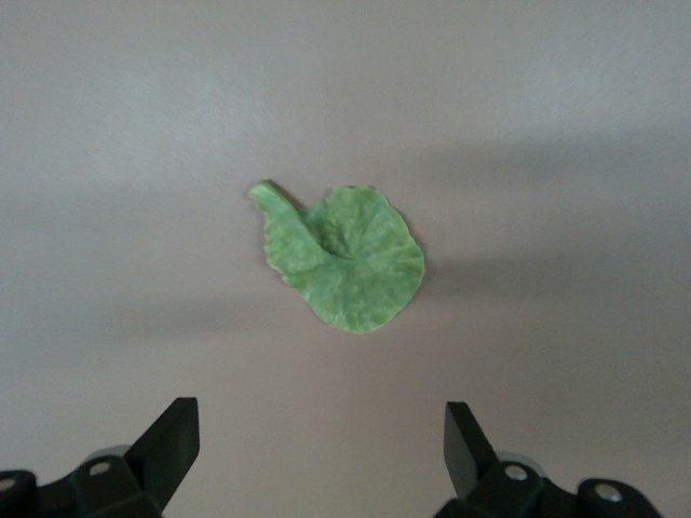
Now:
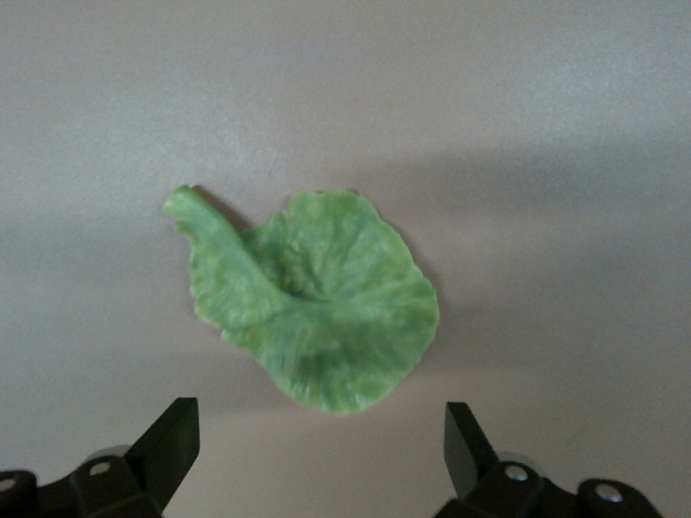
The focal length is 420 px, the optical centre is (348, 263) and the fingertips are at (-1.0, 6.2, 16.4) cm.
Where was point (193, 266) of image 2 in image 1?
[267, 232]
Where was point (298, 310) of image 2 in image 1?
[333, 263]
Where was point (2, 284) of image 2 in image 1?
[134, 242]
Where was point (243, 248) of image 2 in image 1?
[301, 222]
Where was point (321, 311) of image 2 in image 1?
[348, 265]
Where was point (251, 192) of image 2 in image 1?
[305, 185]
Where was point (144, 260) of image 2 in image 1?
[232, 228]
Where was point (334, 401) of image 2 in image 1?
[353, 325]
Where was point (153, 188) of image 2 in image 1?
[240, 179]
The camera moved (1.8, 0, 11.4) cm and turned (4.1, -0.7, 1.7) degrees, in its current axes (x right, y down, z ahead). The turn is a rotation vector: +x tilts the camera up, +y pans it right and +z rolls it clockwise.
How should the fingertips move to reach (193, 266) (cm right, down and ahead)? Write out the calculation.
In image 1: (267, 232)
Lens distortion: small
Without the rotation = (267, 232) rotated by (-4.1, 0.7, -1.7) degrees = (272, 264)
Parallax in x = 272 - 193 = 79 px
Pixels from centre = 272 - 348 = -76 px
Depth = (focal length * move right - pixels from centre * move ahead) / parallax = (420 * 1.8 - (-76) * 11.4) / 79 = (756 - (-866.4)) / 79 = 1622.4 / 79 = 20.5 cm
Right of the camera = (x - centre x) * depth / focal length = (193 - 348) * 20.5 / 420 = -7.6 cm
Down from the camera = (y - centre y) * depth / focal length = (266 - 263) * 20.5 / 420 = 0.1 cm
Offset = (right, down, depth) - fingertips = (-7.6, 0.1, 20.5) - (-1.0, 6.2, 16.4) = (-6.6, -6.1, 4.1) cm
Between the fingers? no
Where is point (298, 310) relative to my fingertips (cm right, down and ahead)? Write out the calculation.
In image 1: (333, 263)
Lens distortion: small
Without the rotation = (333, 263) rotated by (-4.1, 0.7, -1.7) degrees = (339, 293)
Parallax in x = 339 - 298 = 41 px
Pixels from centre = 339 - 348 = -9 px
Depth = (focal length * move right - pixels from centre * move ahead) / parallax = (420 * 1.8 - (-9) * 11.4) / 41 = (756 - (-102.6)) / 41 = 858.6 / 41 = 20.9 cm
Right of the camera = (x - centre x) * depth / focal length = (298 - 348) * 20.9 / 420 = -2.5 cm
Down from the camera = (y - centre y) * depth / focal length = (310 - 263) * 20.9 / 420 = 2.3 cm
Offset = (right, down, depth) - fingertips = (-2.5, 2.3, 20.9) - (-1.0, 6.2, 16.4) = (-1.5, -3.9, 4.5) cm
Between the fingers? no
